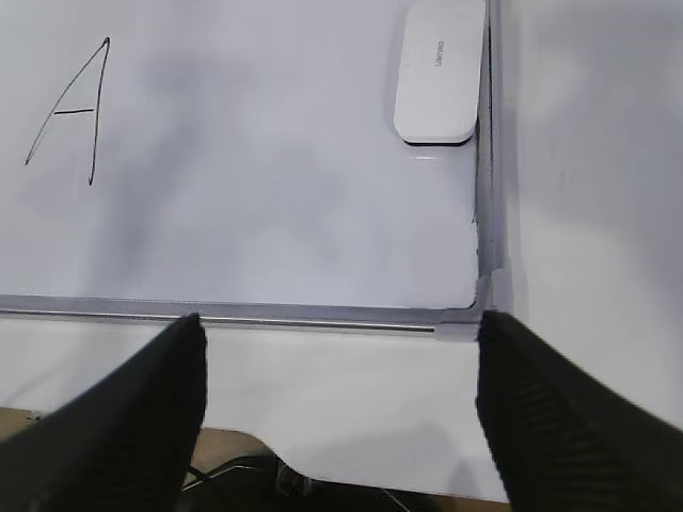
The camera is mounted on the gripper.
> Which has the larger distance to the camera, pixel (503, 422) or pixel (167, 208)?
Pixel (167, 208) sits farther back.
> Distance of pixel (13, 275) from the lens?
Estimated at 460 mm.
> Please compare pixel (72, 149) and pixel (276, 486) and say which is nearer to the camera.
Pixel (276, 486) sits closer.
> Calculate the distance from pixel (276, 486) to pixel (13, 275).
That's roughly 295 mm.
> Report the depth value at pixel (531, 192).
Roughly 385 mm from the viewpoint.
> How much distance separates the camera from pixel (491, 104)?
Estimated at 414 mm.
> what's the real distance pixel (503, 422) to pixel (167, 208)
Just about 395 mm.
